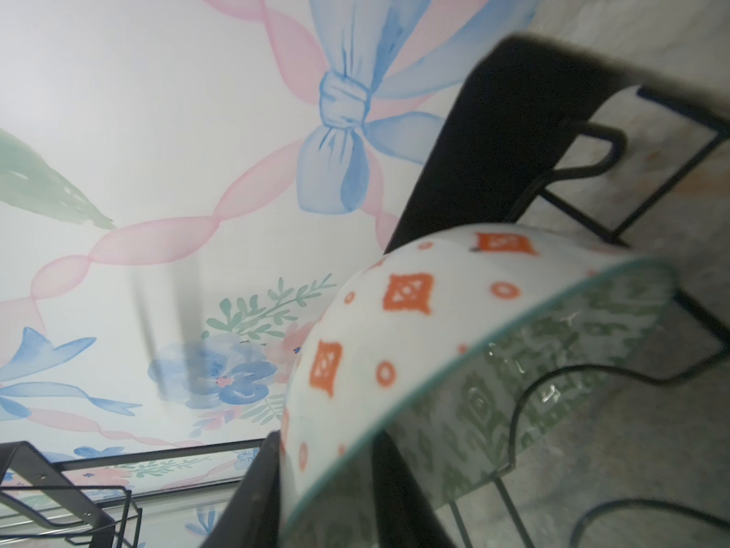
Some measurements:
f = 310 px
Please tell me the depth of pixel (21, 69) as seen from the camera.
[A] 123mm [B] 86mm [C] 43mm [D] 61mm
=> [A] 123mm
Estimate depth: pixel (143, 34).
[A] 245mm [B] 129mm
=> [B] 129mm
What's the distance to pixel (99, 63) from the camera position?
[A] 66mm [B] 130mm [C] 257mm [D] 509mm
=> [B] 130mm
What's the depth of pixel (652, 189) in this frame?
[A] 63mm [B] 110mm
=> [B] 110mm
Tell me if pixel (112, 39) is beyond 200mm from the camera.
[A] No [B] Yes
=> [A] No
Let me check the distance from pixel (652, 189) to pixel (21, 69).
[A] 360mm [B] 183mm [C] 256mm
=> [C] 256mm
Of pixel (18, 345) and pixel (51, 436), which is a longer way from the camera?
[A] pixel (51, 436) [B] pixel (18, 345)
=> [A] pixel (51, 436)
